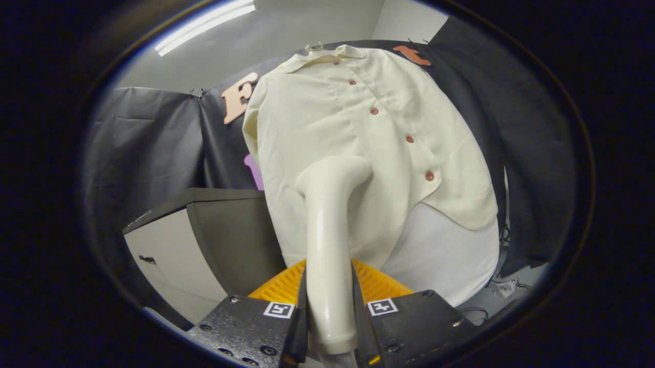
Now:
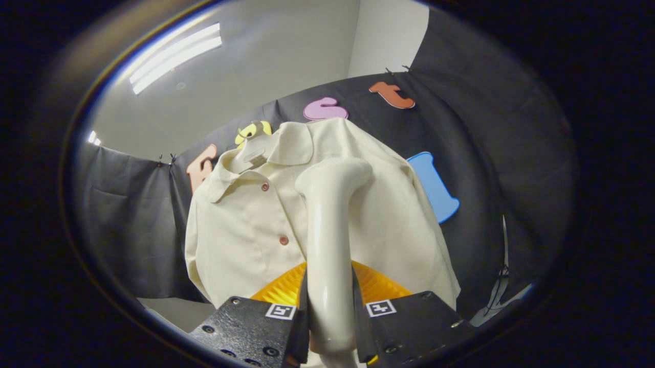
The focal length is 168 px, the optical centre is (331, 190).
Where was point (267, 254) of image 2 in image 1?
[338, 92]
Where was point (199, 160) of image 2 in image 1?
[237, 85]
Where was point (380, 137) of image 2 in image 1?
hidden
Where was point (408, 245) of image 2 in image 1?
[427, 98]
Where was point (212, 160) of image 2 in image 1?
[252, 83]
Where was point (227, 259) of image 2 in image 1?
[299, 100]
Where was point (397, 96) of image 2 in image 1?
[416, 56]
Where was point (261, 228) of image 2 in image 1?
[334, 81]
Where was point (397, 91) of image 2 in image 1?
[416, 53]
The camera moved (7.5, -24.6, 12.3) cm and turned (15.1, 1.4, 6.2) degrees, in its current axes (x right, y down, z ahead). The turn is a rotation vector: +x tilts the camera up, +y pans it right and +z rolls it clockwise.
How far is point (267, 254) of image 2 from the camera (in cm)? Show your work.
In image 1: (338, 92)
Lens distortion: too large to triangulate
Estimated depth ≈ 20.6 cm
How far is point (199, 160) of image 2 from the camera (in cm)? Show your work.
In image 1: (237, 85)
Lens distortion: too large to triangulate
Estimated depth ≈ 66.1 cm
